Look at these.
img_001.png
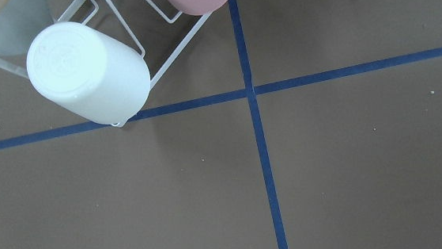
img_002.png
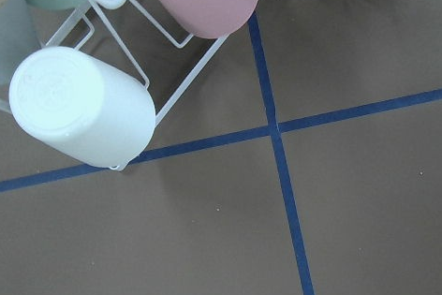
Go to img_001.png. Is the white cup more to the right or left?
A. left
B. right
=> A
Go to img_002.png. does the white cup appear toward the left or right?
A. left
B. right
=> A
